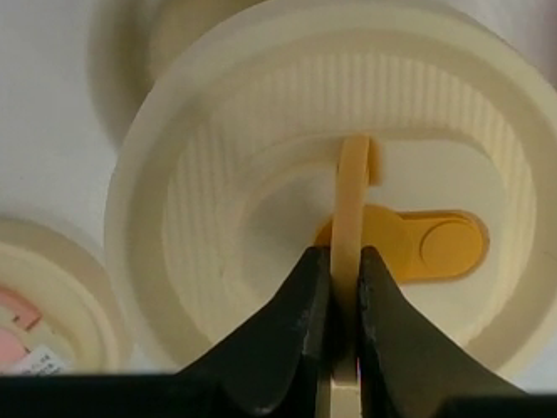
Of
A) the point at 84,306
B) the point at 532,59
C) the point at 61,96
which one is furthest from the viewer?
the point at 84,306

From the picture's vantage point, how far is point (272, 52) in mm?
136

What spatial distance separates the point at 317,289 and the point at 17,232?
0.234 metres

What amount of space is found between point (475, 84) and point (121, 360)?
24.2 cm

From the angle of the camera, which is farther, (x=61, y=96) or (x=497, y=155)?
(x=61, y=96)

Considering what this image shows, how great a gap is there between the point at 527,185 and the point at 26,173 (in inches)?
9.07

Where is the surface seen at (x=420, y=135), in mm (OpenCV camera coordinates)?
(31, -16, 141)

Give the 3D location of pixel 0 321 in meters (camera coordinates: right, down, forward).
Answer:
(-0.128, 0.052, 0.318)

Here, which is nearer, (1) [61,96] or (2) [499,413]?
(2) [499,413]

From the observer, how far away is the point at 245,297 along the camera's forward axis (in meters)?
0.160

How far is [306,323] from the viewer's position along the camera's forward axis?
0.317 feet

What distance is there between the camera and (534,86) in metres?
0.137

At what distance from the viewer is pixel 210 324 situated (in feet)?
0.546

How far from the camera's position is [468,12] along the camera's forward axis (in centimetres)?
25.4

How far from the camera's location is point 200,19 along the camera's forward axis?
0.224 meters

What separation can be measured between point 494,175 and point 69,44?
19.8 centimetres

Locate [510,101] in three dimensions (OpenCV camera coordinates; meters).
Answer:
(0.051, -0.024, 0.139)

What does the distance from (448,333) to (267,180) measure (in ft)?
0.201

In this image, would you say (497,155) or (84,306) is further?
(84,306)

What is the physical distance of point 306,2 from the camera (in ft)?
0.436

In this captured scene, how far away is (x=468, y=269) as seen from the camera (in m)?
0.152

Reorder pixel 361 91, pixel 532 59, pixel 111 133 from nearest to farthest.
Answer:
pixel 361 91
pixel 111 133
pixel 532 59
